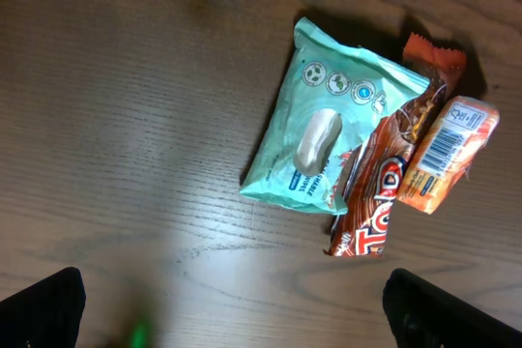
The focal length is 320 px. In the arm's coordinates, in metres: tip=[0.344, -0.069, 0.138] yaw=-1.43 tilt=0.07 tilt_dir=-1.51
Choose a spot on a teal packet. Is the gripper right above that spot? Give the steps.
Teal packet: pixel (345, 88)
Going straight down, the gripper lands at: (219, 130)
Error right in the image ≈ 0.071 m
Error up in the image ≈ 0.038 m
Image right, in the arm's axes = (cos(yaw), sin(yaw)) = (cos(-1.43), sin(-1.43)) = (0.140, -0.990)
Image up, in the arm's axes = (-sin(yaw), cos(yaw)) = (0.990, 0.140)
Move = error right × image right + error up × image up = 0.071 × (0.140, -0.990) + 0.038 × (0.990, 0.140) = (0.048, -0.065) m
Target = tip + move = (0.344, -0.069) + (0.048, -0.065) = (0.392, -0.134) m
Distance to move = √(0.048² + (-0.065)²) = 0.081 m
Lined up (within 0.02 m)? 0.081 ≥ 0.02, so no
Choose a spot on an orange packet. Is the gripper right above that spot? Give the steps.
Orange packet: pixel (468, 119)
Going straight down, the gripper lands at: (219, 130)
Error right in the image ≈ 0.158 m
Error up in the image ≈ 0.017 m
Image right, in the arm's axes = (cos(yaw), sin(yaw)) = (cos(-1.43), sin(-1.43)) = (0.140, -0.990)
Image up, in the arm's axes = (-sin(yaw), cos(yaw)) = (0.990, 0.140)
Move = error right × image right + error up × image up = 0.158 × (0.140, -0.990) + 0.017 × (0.990, 0.140) = (0.039, -0.154) m
Target = tip + move = (0.344, -0.069) + (0.039, -0.154) = (0.383, -0.223) m
Distance to move = √(0.039² + (-0.154)²) = 0.159 m
Lined up (within 0.02 m)? 0.159 ≥ 0.02, so no
